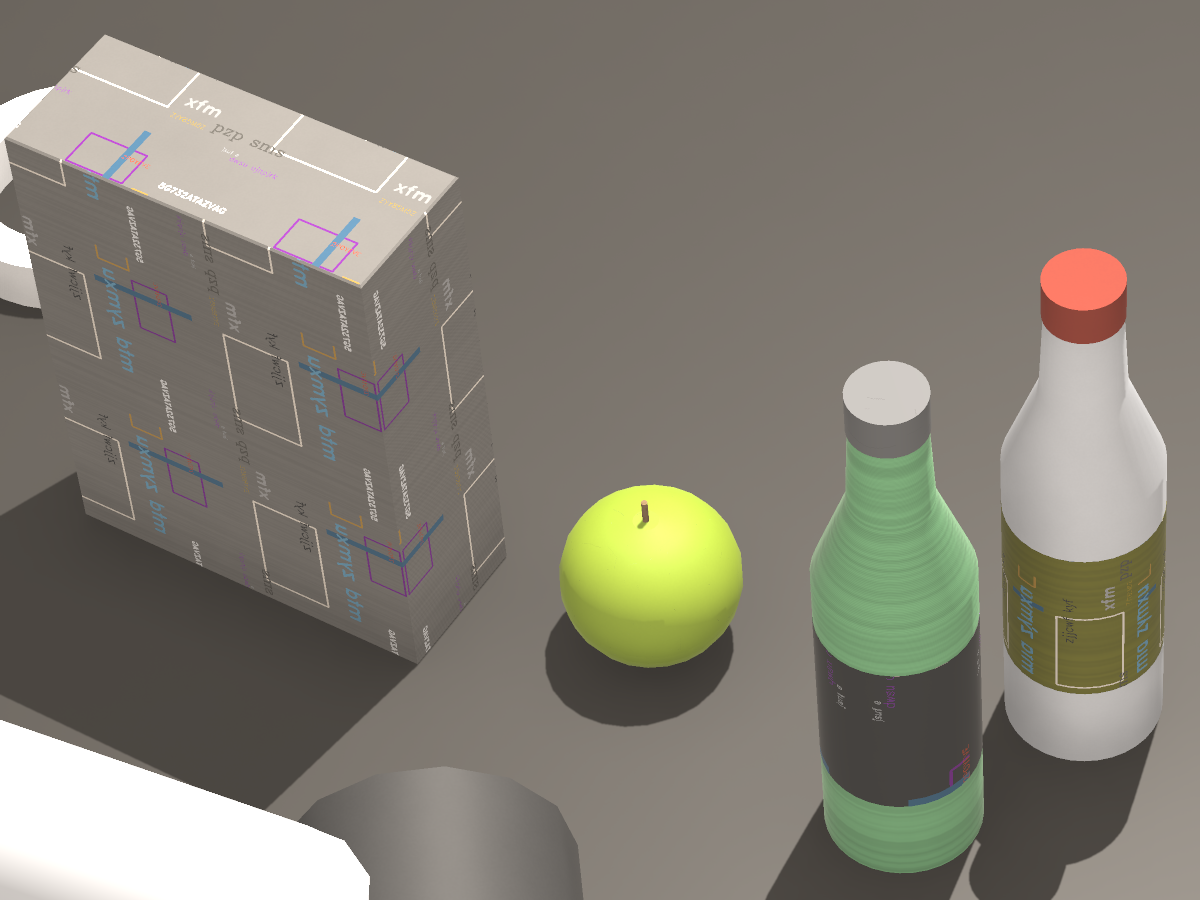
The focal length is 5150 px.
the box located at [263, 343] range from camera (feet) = 6.2
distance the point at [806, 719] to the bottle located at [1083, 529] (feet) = 0.6
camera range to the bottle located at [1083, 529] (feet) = 6.0
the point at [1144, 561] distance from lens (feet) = 6.1
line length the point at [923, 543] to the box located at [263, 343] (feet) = 0.9
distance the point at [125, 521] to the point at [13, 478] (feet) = 0.2
